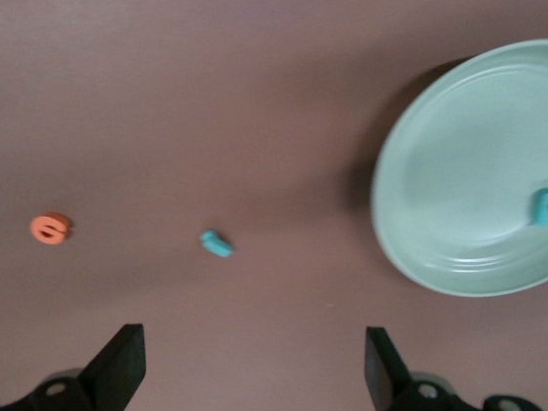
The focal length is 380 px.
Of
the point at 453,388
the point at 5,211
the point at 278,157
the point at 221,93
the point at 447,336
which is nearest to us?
the point at 221,93

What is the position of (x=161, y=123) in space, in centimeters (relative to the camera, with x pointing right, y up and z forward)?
(-8.2, 6.0, 27.8)

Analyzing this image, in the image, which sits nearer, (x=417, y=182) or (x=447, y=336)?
(x=417, y=182)

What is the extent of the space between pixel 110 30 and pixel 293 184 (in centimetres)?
16.5

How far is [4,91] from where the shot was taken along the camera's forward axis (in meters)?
0.268

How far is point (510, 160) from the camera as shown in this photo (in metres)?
0.284

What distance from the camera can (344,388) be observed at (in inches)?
15.65

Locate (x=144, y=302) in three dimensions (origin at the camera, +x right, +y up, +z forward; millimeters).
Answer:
(-117, -87, 348)

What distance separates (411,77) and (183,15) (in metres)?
0.160

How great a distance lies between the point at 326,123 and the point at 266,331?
204 millimetres

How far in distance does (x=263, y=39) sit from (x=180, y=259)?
18.9 centimetres

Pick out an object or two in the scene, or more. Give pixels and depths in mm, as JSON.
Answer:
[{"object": "green plate", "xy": [429, 166], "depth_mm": 285}]

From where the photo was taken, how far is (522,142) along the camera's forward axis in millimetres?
278

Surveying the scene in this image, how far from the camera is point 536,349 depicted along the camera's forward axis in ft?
1.226

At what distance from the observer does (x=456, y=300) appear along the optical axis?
347mm

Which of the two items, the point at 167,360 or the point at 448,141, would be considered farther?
the point at 167,360

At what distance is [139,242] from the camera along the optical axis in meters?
0.321

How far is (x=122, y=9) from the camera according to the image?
245 mm
